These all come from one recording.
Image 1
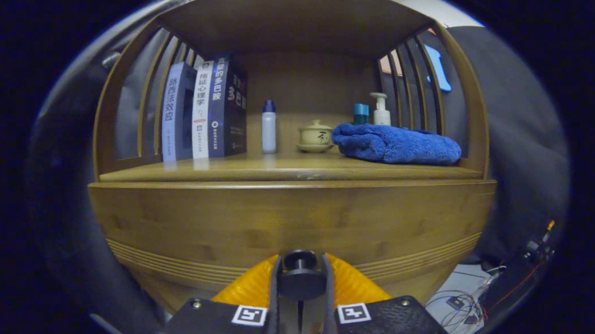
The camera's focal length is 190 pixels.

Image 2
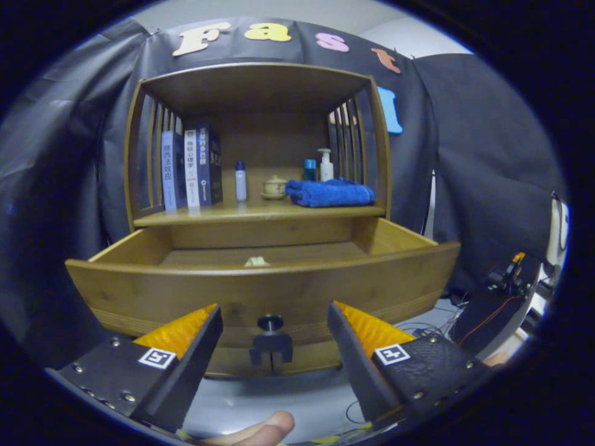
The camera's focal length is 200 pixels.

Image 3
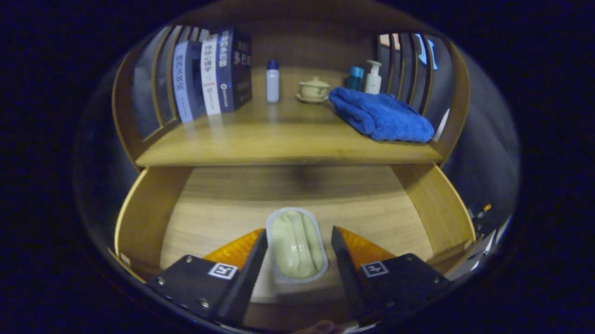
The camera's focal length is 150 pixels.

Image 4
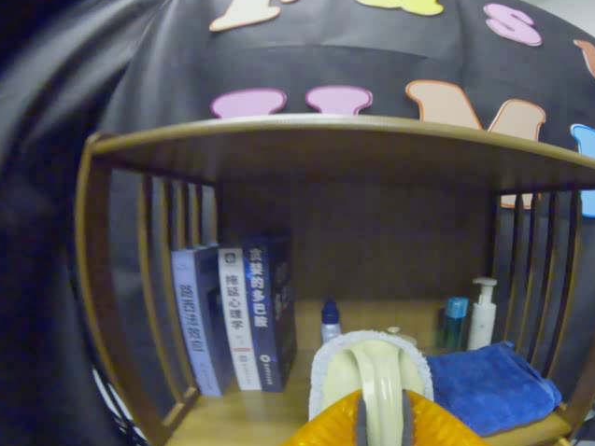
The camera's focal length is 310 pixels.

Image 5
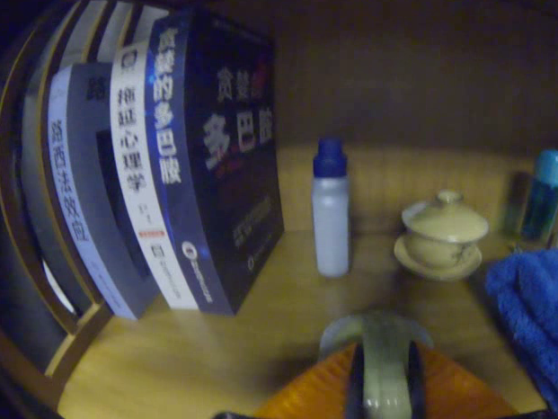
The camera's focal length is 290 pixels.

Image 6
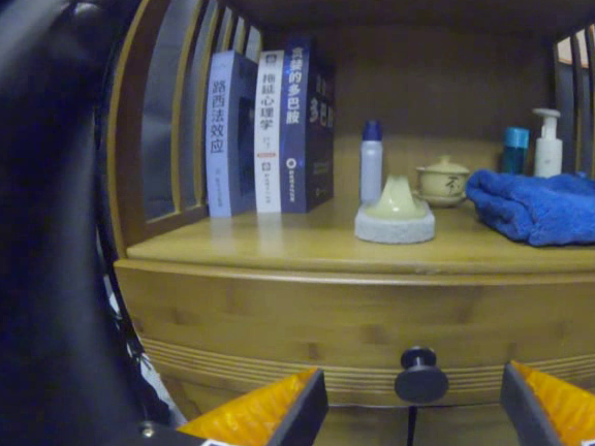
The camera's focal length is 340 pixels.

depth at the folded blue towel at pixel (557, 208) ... 223 mm
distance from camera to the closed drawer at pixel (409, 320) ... 216 mm
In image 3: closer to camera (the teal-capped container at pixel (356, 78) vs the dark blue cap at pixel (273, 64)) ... the dark blue cap
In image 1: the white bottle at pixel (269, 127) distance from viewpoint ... 388 mm
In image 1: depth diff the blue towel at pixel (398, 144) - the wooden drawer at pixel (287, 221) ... 57 mm
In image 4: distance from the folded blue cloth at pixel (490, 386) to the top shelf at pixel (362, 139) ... 366 mm
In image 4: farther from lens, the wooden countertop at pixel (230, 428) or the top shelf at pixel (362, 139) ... the wooden countertop
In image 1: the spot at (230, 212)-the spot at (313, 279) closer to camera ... the spot at (313, 279)
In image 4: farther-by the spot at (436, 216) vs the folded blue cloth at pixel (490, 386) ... 265 mm
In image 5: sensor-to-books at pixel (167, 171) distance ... 184 mm
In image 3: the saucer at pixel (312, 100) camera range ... 330 mm
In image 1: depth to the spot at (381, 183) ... 146 mm
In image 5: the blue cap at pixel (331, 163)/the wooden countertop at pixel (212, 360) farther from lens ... the blue cap
